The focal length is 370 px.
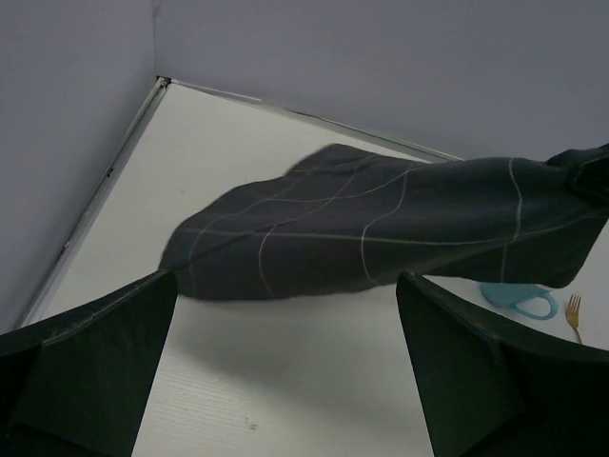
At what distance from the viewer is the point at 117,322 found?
0.101 metres

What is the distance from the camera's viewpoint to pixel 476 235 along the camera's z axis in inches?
9.07

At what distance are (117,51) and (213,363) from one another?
47.6cm

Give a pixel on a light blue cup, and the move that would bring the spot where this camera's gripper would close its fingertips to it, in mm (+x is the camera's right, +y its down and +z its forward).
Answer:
(518, 298), offset (350, 85, 434)

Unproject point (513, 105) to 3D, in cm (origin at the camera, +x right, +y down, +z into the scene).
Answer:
(40.2, -24.4, 69.5)

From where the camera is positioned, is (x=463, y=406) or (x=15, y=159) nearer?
(x=463, y=406)

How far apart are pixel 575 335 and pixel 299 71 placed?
685 mm

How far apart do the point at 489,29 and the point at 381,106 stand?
222 millimetres

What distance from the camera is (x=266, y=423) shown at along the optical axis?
45.0cm

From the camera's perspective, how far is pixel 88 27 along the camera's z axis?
0.462 metres

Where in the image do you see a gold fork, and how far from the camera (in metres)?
[574,316], 0.658 metres

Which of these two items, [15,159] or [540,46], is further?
[540,46]

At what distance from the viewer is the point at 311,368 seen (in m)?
0.497

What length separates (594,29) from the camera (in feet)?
1.860

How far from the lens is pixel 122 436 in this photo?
105 mm

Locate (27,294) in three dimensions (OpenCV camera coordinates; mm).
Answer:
(-353, 78, 475)

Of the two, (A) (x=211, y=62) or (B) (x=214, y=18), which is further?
(A) (x=211, y=62)

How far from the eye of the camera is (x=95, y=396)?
3.59 inches

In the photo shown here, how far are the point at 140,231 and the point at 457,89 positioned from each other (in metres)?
0.607
